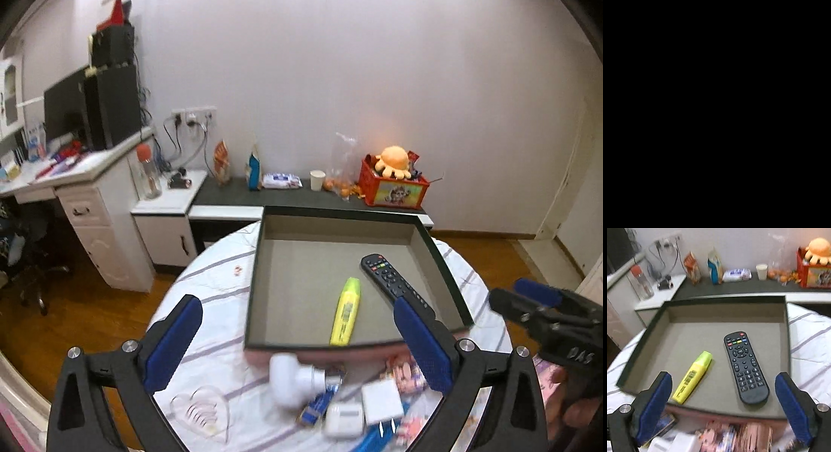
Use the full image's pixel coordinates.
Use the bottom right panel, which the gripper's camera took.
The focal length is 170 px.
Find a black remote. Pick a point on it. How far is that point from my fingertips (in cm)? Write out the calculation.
Where the fingertips would meet: at (724, 377), depth ≈ 12.9 cm
Black remote: at (745, 366), depth ≈ 26.8 cm
Ahead = object depth − fingertip depth = 26.8 − 12.9 = 13.9 cm
Right of the fingertips ≈ 3.6 cm
Down from the fingertips ≈ 2.1 cm
Distance = √(ahead² + right² + down²) = √(13.9² + 3.6² + 2.1²) = 14.5 cm
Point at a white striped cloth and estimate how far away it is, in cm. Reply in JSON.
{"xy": [822, 351], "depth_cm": 27.0}
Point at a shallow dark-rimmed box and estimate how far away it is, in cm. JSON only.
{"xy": [726, 305], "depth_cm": 36.0}
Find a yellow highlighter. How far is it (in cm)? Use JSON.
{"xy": [693, 377], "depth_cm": 27.6}
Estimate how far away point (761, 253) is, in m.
1.038
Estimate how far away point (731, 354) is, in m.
0.295
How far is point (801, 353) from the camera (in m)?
0.281
